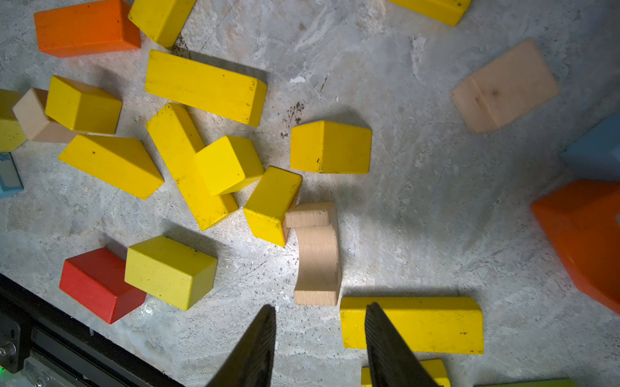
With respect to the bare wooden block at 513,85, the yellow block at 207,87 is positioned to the left in the frame.
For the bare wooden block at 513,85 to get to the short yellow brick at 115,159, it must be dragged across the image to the left.
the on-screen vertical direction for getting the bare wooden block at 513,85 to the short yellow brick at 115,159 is down
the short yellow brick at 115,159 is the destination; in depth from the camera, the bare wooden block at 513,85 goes farther
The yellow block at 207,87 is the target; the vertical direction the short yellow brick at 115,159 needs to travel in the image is up.
